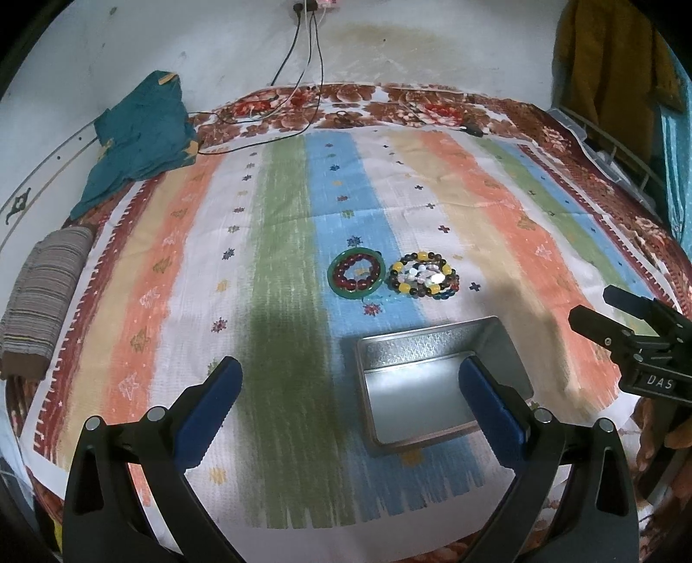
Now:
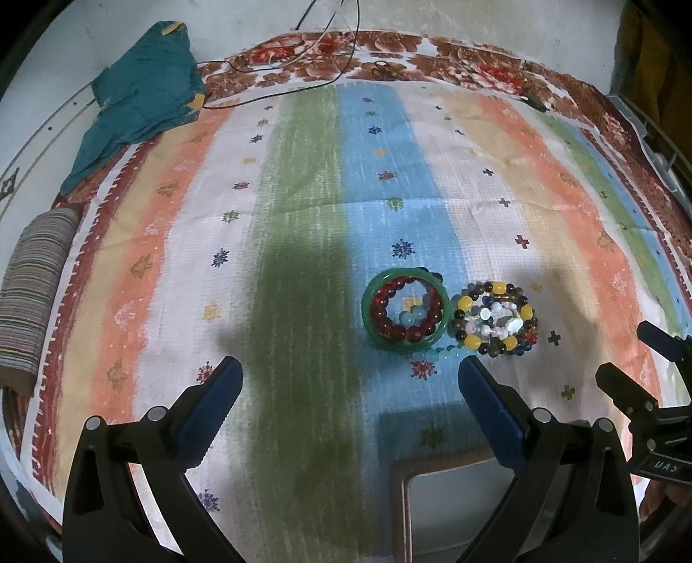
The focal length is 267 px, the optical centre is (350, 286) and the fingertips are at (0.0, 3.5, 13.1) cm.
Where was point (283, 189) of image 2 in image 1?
[270, 211]
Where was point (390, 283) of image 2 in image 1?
[345, 260]
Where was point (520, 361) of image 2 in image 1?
[445, 302]
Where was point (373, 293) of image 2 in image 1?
[334, 266]
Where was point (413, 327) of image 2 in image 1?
[361, 281]
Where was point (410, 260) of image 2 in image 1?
[359, 246]
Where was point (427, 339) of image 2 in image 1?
[371, 287]
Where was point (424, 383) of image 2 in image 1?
[373, 317]
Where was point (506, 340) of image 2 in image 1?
[430, 286]
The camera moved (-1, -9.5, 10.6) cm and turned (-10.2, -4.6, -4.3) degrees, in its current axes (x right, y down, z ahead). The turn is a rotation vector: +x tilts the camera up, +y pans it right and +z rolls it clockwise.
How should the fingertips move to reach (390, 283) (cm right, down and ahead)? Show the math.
Same point in image 1: (345, 260)
Lens distortion: small
Without the rotation = (345, 260) rotated by (10.2, 4.6, 4.3) degrees = (371, 211)
Disparity in y = 211 − 283 = -72 px
Pixels from centre = 211 − 286 = -75 px
Depth = (focal length × move down − pixels from centre × move ahead) ÷ disparity = (267 × (-9.5) − (-75) × 10.6) ÷ (-72) = (-2536.5 − (-795)) ÷ (-72) = -1741.5 ÷ (-72) = 24.2 cm
Right of the camera = (x − centre x) × depth ÷ focal length = (390 − 350) × 24.2 ÷ 267 = 3.6 cm
Down from the camera = (y − centre y) × depth ÷ focal length = (283 − 286) × 24.2 ÷ 267 = -0.3 cm
From the fingertips = (right, down, depth) − fingertips = (3.6, -0.3, 24.2) − (0.0, 3.5, 13.1) = (3.6, -3.8, 11.1) cm
Between the fingers? no
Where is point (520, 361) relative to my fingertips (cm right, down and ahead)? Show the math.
Same point in image 1: (445, 302)
Lens distortion: too large to triangulate
Depth ≈ 20.1 cm
Right of the camera ≈ 15.6 cm
Down from the camera ≈ 6.9 cm
From the fingertips = (right, down, depth) − fingertips = (15.6, 6.9, 20.1) − (0.0, 3.5, 13.1) = (15.6, 3.4, 7.0) cm
Between the fingers? no
